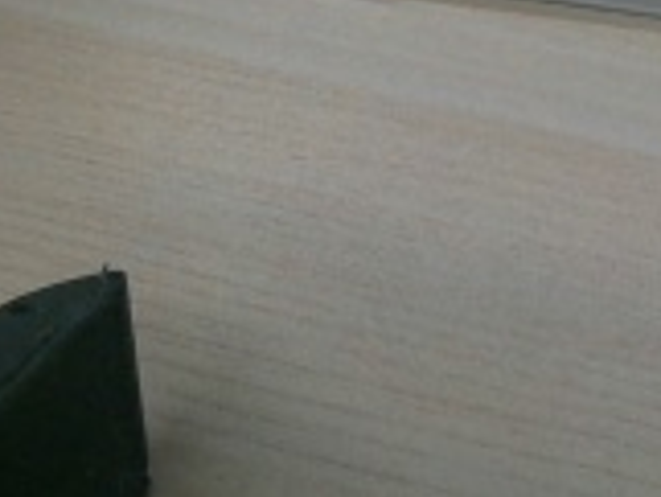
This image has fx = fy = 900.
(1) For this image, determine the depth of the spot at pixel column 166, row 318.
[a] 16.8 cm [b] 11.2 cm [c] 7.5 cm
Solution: [b]
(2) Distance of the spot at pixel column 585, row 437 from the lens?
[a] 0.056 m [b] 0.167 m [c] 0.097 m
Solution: [c]
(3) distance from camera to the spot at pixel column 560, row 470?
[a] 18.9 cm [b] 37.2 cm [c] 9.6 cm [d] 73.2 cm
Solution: [c]
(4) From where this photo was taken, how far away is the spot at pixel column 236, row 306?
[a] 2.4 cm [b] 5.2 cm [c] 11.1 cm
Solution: [c]
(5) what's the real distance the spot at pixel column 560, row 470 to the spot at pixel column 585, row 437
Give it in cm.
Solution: 0.5 cm
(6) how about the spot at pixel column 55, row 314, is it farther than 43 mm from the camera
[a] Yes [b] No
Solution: [a]
